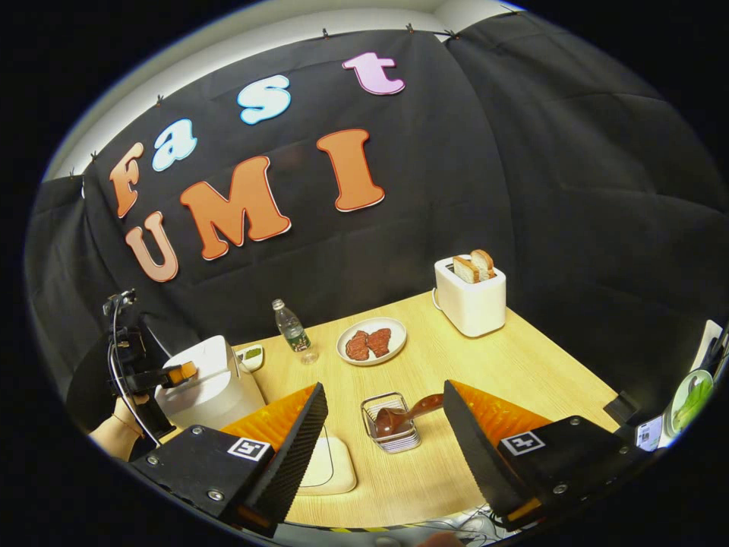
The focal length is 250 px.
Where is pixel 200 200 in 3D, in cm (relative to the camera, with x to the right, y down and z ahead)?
(-58.3, -29.1, 68.0)

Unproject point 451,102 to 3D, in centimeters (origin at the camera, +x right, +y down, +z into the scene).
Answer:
(30.3, -71.4, 63.8)

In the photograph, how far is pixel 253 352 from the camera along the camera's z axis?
0.774 m

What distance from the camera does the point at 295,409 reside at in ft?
0.351

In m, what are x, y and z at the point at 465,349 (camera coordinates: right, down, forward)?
(0.243, 0.207, 0.525)

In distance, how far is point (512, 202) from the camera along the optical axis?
75.9 centimetres

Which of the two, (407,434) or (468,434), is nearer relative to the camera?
(468,434)

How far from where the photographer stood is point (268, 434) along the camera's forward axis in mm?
81

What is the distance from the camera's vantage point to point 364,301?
2.913 ft

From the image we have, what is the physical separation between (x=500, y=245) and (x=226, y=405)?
3.426 ft

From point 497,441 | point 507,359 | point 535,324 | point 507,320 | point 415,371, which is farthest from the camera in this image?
point 535,324

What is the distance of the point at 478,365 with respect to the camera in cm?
45.9

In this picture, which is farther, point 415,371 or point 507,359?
point 415,371

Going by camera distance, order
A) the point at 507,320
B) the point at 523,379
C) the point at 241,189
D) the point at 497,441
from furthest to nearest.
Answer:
the point at 241,189
the point at 507,320
the point at 523,379
the point at 497,441

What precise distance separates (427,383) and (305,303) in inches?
21.84

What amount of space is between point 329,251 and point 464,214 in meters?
0.503

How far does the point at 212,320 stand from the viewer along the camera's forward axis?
859 millimetres

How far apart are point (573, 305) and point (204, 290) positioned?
4.471 ft

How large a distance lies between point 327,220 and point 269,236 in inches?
8.11

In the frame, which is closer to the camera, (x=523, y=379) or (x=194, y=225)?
(x=523, y=379)

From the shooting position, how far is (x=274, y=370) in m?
0.658

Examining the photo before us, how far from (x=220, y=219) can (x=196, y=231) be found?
0.396 ft

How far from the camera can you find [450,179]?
2.474 feet
